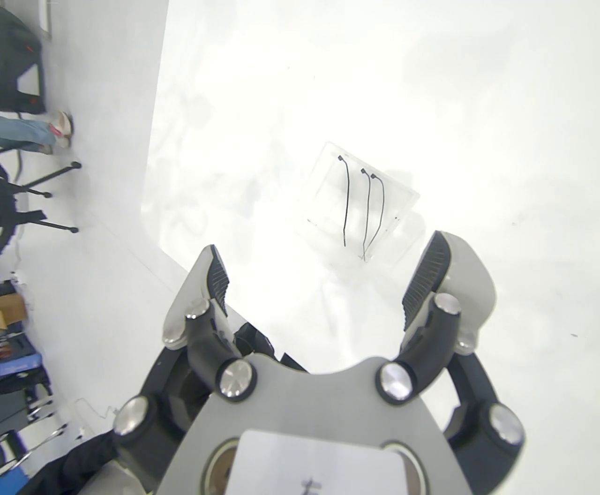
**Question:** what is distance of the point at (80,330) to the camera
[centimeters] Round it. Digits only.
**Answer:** 219

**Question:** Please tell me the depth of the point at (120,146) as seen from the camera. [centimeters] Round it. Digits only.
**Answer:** 143

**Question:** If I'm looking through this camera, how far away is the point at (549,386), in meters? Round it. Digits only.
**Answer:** 0.18

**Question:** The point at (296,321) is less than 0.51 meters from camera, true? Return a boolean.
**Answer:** True

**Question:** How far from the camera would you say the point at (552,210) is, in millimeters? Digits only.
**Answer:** 159

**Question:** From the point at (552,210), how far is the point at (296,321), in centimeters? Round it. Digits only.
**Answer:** 27

